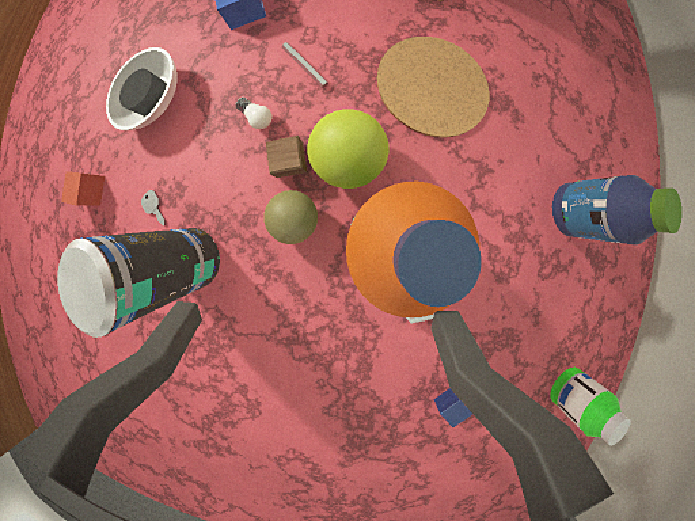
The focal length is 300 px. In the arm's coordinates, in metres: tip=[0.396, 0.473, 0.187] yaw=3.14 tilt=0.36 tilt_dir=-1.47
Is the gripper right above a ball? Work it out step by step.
Ball: at (291, 217)
Going straight down, the gripper lands at: (335, 263)
Gap right in the image ≈ -0.028 m
Gap up in the image ≈ 0.036 m
Image right, in the arm's axes = (cos(yaw), sin(yaw)) = (cos(3.14), sin(3.14)) = (-1.000, 0.002)
Image up, in the arm's axes = (-sin(yaw), cos(yaw)) = (-0.002, -1.000)
Move = gap right × image right + gap up × image up = -0.028 × (-1.000, 0.002) + 0.036 × (-0.002, -1.000) = (0.028, -0.036) m
Target = tip + move = (0.396, 0.473) + (0.028, -0.036) = (0.424, 0.437) m
Length of the move = √(0.028² + (-0.036)²) = 0.046 m
Lined up (within 0.02 m)? 0.046 ≥ 0.02, so no
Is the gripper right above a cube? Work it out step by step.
Cube: at (285, 156)
Going straight down, the gripper lands at: (335, 263)
Gap right in the image ≈ -0.037 m
Gap up in the image ≈ 0.081 m
Image right, in the arm's axes = (cos(yaw), sin(yaw)) = (cos(3.14), sin(3.14)) = (-1.000, 0.002)
Image up, in the arm's axes = (-sin(yaw), cos(yaw)) = (-0.002, -1.000)
Move = gap right × image right + gap up × image up = -0.037 × (-1.000, 0.002) + 0.081 × (-0.002, -1.000) = (0.037, -0.081) m
Target = tip + move = (0.396, 0.473) + (0.037, -0.081) = (0.433, 0.392) m
Length of the move = √(0.037² + (-0.081)²) = 0.089 m
Lined up (within 0.02 m)? 0.089 ≥ 0.02, so no
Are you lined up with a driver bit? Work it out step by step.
Driver bit: at (304, 64)
Going straight down, the gripper lands at: (335, 263)
Gap right in the image ≈ -0.030 m
Gap up in the image ≈ 0.169 m
Image right, in the arm's axes = (cos(yaw), sin(yaw)) = (cos(3.14), sin(3.14)) = (-1.000, 0.002)
Image up, in the arm's axes = (-sin(yaw), cos(yaw)) = (-0.002, -1.000)
Move = gap right × image right + gap up × image up = -0.030 × (-1.000, 0.002) + 0.169 × (-0.002, -1.000) = (0.030, -0.169) m
Target = tip + move = (0.396, 0.473) + (0.030, -0.169) = (0.426, 0.304) m
Length of the move = √(0.030² + (-0.169)²) = 0.172 m
Lined up (within 0.02 m)? 0.172 ≥ 0.02, so no
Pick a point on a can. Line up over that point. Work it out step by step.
Can: at (132, 276)
Going straight down, the gripper lands at: (335, 263)
Gap right in the image ≈ -0.099 m
Gap up in the image ≈ 0.008 m (measured parallel to the ground, though from here the point appears below the landing spot)
Image right, in the arm's axes = (cos(yaw), sin(yaw)) = (cos(3.14), sin(3.14)) = (-1.000, 0.002)
Image up, in the arm's axes = (-sin(yaw), cos(yaw)) = (-0.002, -1.000)
Move = gap right × image right + gap up × image up = -0.099 × (-1.000, 0.002) + 0.008 × (-0.002, -1.000) = (0.099, -0.008) m
Target = tip + move = (0.396, 0.473) + (0.099, -0.008) = (0.495, 0.465) m
Length of the move = √(0.099² + (-0.008)²) = 0.099 m
Lined up before moving (within 0.02 m)? 0.099 ≥ 0.02, so no
